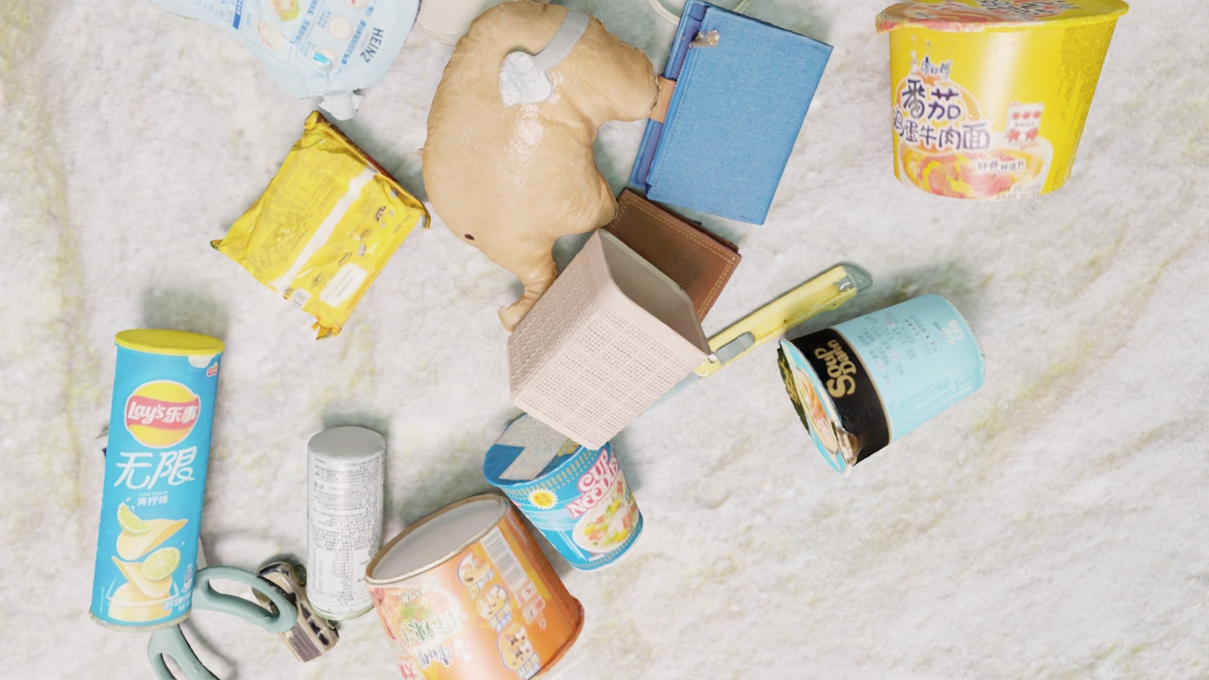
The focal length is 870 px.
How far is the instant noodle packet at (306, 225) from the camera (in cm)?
61.1
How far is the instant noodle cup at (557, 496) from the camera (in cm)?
66.4
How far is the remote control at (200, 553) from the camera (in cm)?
69.5
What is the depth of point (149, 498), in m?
0.599
